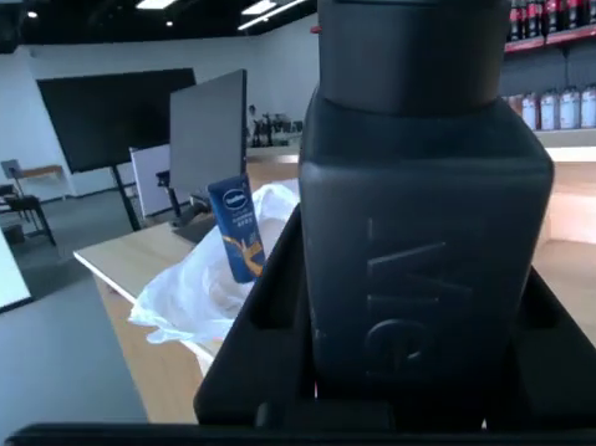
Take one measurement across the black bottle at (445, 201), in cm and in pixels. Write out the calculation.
Real size ≈ 3.4 cm
Opposite edges: (301, 201), (548, 201)
Apparent size = 548 - 301 = 247 px
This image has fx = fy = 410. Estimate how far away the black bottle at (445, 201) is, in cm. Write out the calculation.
Distance = focal length * real size / apparent size = 410 * 3.4 / 247 = 5.6 cm
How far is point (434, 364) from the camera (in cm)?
7.2
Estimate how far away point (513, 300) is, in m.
0.065
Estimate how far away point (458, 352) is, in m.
0.070
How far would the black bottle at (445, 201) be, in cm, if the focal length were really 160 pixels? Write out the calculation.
Distance = focal length * real size / apparent size = 160 * 3.4 / 247 = 2.2 cm
